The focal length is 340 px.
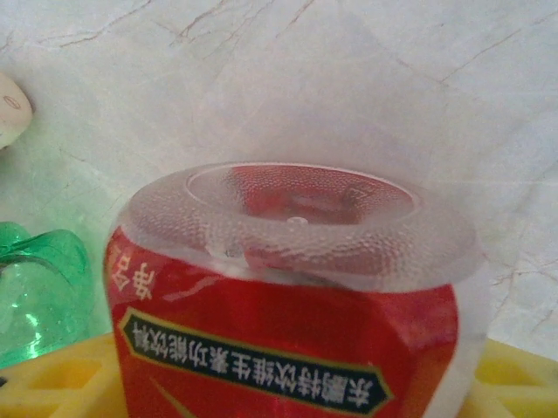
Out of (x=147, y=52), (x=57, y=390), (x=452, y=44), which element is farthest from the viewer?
(x=147, y=52)

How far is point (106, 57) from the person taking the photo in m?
0.119

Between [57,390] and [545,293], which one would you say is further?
[545,293]

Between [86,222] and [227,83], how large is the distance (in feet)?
0.281

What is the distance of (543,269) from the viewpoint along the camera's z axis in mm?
94

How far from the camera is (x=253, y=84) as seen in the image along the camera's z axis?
0.347 feet

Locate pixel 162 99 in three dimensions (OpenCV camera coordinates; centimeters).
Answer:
(-4.0, -3.7, 11.7)

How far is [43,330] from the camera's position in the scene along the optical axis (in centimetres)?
11.2

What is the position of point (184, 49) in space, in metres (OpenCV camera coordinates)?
(-0.030, -0.051, 0.110)

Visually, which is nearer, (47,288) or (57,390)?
(57,390)

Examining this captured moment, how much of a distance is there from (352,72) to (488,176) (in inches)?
1.84

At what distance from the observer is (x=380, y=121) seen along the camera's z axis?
0.097 meters

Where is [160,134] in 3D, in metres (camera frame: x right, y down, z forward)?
(-0.042, -0.026, 0.120)

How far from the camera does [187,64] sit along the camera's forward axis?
0.111 m

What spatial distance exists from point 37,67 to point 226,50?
8.0cm

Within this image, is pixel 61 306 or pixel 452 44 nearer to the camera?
pixel 452 44

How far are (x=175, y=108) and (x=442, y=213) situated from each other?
0.091 m

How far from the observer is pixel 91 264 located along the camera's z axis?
143mm

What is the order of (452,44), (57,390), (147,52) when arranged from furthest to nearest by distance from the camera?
(147,52)
(452,44)
(57,390)

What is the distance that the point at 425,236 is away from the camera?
96 millimetres

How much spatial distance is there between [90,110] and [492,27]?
131 millimetres

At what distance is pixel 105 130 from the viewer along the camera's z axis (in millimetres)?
127

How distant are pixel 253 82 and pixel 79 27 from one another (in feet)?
0.228
